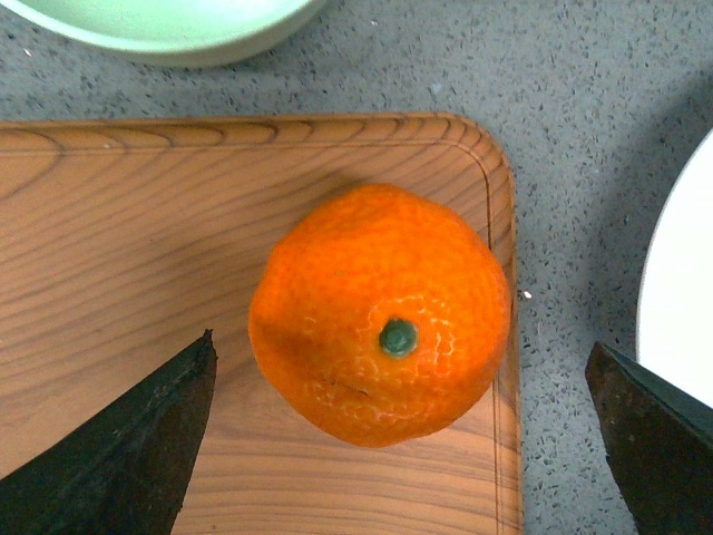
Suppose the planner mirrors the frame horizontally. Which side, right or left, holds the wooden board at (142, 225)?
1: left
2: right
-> 2
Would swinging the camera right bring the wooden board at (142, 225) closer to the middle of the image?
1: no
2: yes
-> 1
